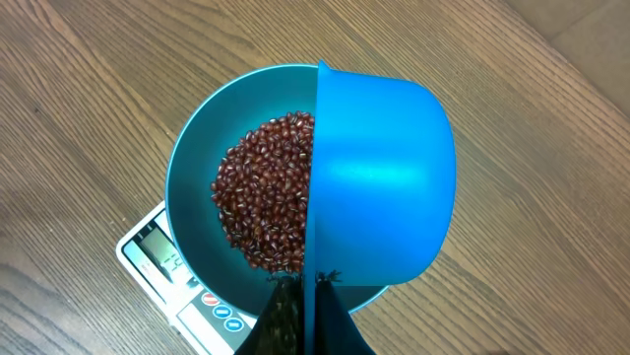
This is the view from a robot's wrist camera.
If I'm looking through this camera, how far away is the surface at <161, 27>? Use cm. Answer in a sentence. Measured from the camera, the surface at <161, 27> is 31.8 cm away.
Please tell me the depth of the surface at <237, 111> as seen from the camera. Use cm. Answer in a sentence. The surface at <237, 111> appears at a camera distance of 23.4 cm.
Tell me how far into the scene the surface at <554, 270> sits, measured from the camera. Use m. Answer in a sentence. The surface at <554, 270> appears at a camera distance of 0.314 m.
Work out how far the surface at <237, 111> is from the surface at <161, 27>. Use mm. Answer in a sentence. Measured point to point, the surface at <237, 111> and the surface at <161, 27> are 164 mm apart.
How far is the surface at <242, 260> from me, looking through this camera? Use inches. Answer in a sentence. The camera is separated from the surface at <242, 260> by 9.4 in.
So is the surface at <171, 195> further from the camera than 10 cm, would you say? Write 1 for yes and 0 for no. 1
